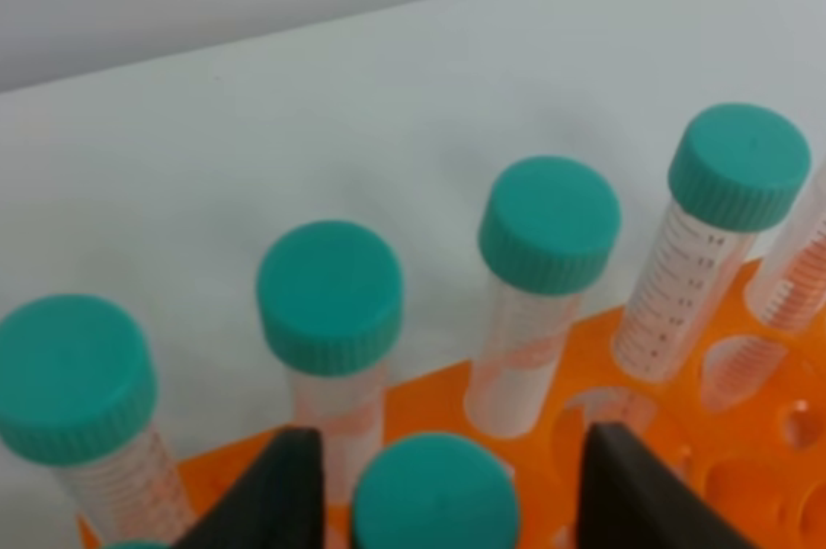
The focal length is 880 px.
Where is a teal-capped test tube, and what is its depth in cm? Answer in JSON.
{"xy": [435, 516], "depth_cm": 10.2}
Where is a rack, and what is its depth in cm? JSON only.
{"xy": [772, 474], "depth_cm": 20.1}
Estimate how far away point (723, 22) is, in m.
0.366
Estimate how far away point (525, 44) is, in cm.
35.0
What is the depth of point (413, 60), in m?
0.339
